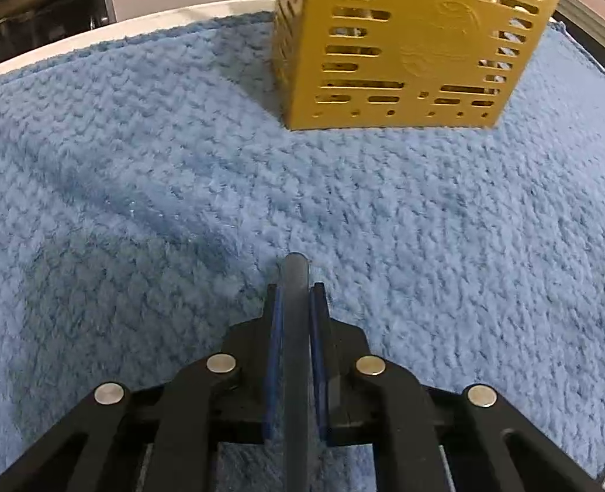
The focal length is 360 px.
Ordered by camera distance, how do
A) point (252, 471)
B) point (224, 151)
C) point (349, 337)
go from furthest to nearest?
point (224, 151) → point (252, 471) → point (349, 337)

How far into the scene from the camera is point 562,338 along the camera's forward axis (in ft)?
0.496

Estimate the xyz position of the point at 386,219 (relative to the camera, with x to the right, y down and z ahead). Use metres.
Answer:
(0.041, -0.013, 0.173)

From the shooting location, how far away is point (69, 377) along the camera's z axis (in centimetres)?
11.8

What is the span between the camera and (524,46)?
0.159 m

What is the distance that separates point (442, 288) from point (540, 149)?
0.511 ft

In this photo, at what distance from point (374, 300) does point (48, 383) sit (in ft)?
0.473

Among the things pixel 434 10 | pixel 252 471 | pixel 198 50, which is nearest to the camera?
pixel 252 471

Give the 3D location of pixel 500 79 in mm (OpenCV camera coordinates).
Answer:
(126, -101, 185)

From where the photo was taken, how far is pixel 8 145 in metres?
0.164

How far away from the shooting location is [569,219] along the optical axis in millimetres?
190

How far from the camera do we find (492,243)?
6.79 inches

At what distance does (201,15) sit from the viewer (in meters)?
0.250

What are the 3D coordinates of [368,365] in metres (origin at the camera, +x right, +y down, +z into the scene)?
(0.015, 0.028, 0.079)

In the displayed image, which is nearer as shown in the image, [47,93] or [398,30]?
[398,30]

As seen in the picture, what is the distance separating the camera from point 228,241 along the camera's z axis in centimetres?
15.6

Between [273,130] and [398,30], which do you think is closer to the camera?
[398,30]

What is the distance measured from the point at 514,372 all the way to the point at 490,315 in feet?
0.104

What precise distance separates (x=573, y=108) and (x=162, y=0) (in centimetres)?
100.2

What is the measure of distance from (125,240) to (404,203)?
0.446 feet

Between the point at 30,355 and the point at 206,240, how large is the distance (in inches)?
3.86

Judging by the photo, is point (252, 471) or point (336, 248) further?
point (336, 248)

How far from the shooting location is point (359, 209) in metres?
0.173
